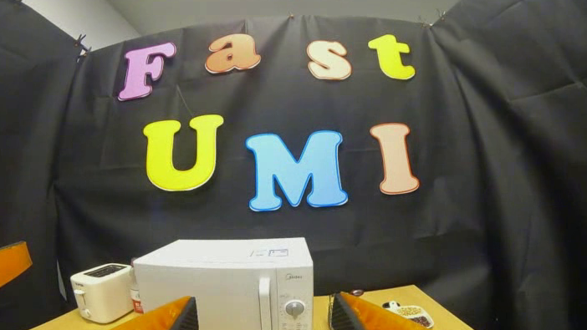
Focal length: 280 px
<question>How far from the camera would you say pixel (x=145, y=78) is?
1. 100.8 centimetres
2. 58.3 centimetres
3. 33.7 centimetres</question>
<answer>1</answer>
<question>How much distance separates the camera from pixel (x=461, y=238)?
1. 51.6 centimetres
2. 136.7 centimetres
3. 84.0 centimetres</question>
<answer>3</answer>
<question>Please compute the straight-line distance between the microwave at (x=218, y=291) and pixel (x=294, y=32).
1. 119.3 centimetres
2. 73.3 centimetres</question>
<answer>1</answer>
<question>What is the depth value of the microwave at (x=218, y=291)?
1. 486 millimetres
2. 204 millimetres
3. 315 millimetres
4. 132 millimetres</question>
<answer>1</answer>
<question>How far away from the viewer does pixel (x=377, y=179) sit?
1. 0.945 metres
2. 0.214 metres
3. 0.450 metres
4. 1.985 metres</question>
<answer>1</answer>
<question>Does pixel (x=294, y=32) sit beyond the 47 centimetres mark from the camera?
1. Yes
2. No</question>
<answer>1</answer>
